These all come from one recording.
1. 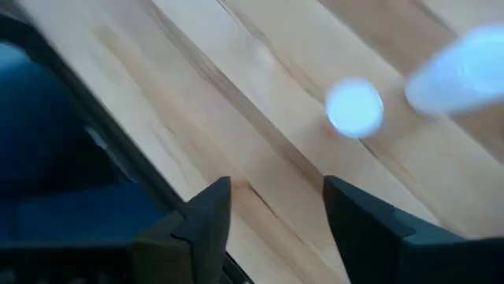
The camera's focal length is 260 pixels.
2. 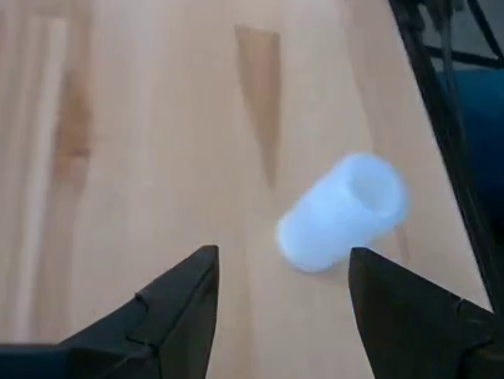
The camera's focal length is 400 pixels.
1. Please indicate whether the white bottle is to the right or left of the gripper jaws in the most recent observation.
right
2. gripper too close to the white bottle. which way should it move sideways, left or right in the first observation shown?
left
